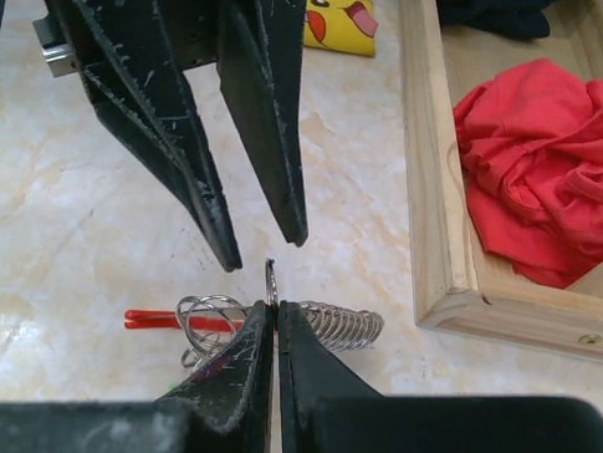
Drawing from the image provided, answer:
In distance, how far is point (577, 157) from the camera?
34.4cm

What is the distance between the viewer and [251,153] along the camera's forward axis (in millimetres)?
176

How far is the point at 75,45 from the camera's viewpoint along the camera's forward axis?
143mm

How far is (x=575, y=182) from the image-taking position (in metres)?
0.318

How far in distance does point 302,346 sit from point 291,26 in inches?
3.45

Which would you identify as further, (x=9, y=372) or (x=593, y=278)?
(x=593, y=278)

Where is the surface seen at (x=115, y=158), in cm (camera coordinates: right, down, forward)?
(-13.1, -4.7, 34.1)

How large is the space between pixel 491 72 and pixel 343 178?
248 millimetres

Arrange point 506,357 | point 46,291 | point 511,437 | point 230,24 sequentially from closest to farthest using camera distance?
point 511,437, point 230,24, point 46,291, point 506,357

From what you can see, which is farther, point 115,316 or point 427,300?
point 427,300

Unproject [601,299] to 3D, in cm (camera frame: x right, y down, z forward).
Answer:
(18.3, 4.4, 29.7)

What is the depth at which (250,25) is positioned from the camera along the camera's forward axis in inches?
5.47

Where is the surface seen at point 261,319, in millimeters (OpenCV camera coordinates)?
(-10, 24, 124)

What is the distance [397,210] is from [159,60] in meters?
0.274

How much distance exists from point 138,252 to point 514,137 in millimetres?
271

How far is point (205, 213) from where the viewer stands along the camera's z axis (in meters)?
0.147

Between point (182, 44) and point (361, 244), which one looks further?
point (361, 244)

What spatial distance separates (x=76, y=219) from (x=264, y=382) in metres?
0.260

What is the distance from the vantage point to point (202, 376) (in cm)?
8.8

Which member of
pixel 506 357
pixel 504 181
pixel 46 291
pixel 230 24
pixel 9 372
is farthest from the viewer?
pixel 504 181

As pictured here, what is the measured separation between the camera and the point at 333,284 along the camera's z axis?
0.320 metres

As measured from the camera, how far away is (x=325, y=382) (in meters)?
0.084

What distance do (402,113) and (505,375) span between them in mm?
244
